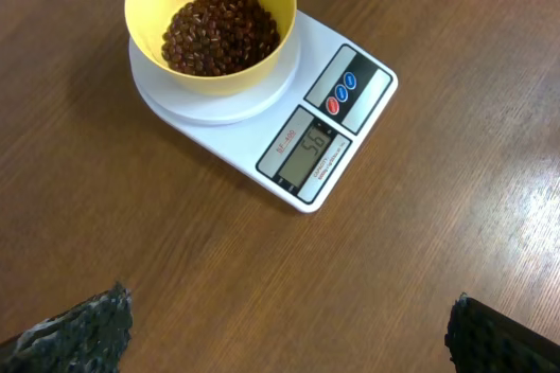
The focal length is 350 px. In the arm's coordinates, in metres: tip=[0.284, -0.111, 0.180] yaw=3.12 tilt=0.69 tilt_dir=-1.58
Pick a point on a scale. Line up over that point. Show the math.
Scale: pixel (286, 130)
Spot straight below the gripper: (294, 288)
Error right in the image ≈ -0.009 m
Error up in the image ≈ 0.127 m
Image right, in the arm's axes = (cos(yaw), sin(yaw)) = (cos(3.12), sin(3.12)) = (-1.000, 0.022)
Image up, in the arm's axes = (-sin(yaw), cos(yaw)) = (-0.022, -1.000)
Move = error right · image right + error up · image up = -0.009 · (-1.000, 0.022) + 0.127 · (-0.022, -1.000) = (0.006, -0.127) m
Target = tip + move = (0.284, -0.111) + (0.006, -0.127) = (0.290, -0.238) m
Length of the move = √(0.006² + (-0.127)²) = 0.127 m
Lined up already (within 0.02 m)? 0.127 ≥ 0.02, so no
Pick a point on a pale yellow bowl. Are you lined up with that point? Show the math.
Pale yellow bowl: pixel (152, 27)
Spot straight below the gripper: (294, 288)
Error right in the image ≈ -0.111 m
Error up in the image ≈ 0.191 m
Image right, in the arm's axes = (cos(yaw), sin(yaw)) = (cos(3.12), sin(3.12)) = (-1.000, 0.022)
Image up, in the arm's axes = (-sin(yaw), cos(yaw)) = (-0.022, -1.000)
Move = error right · image right + error up · image up = -0.111 · (-1.000, 0.022) + 0.191 · (-0.022, -1.000) = (0.107, -0.193) m
Target = tip + move = (0.284, -0.111) + (0.107, -0.193) = (0.391, -0.304) m
Length of the move = √(0.107² + (-0.193)²) = 0.221 m
Lined up (within 0.02 m)? 0.221 ≥ 0.02, so no
